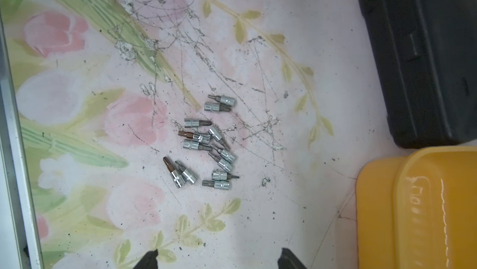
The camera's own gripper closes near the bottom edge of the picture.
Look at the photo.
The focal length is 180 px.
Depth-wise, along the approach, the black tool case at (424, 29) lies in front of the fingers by 18 centimeters.
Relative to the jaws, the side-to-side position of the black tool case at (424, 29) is 23 centimeters right.
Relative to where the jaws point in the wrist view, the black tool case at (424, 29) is 11 centimeters up.
